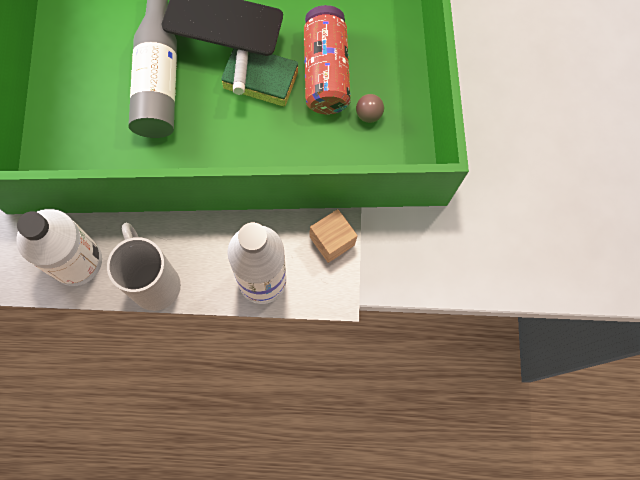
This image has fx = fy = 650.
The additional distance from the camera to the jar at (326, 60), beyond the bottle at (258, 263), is 184 millimeters.
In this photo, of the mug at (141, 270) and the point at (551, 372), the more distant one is the point at (551, 372).
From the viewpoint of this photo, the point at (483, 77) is 962 millimeters away.
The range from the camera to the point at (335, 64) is 887 millimeters.
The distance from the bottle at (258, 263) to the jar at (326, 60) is 336 millimeters.
